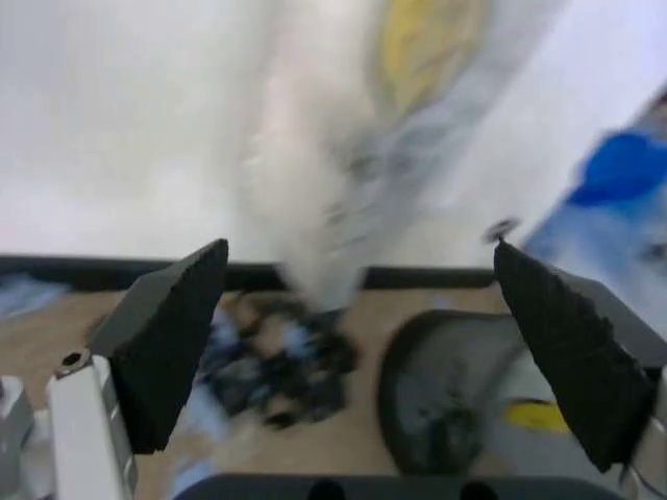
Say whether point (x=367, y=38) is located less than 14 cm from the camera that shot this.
No.
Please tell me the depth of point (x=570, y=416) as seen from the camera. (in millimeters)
Close to 89 mm.
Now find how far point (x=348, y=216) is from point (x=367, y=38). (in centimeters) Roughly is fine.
I'd say 10 cm.
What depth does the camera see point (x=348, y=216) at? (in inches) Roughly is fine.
The camera is 11 in from point (x=348, y=216).
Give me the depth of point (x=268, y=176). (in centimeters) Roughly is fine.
It's 35 cm away.
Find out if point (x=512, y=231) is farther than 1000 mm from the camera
No.
